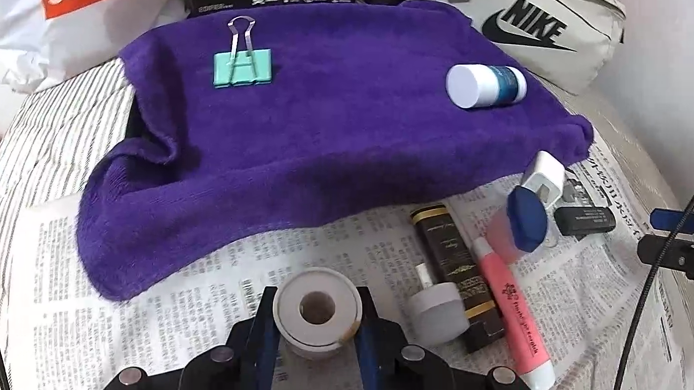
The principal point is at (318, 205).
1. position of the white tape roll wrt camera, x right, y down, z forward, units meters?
(0.001, 0.031, 0.105)
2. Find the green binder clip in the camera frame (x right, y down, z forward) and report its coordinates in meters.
(-0.051, -0.112, 0.202)
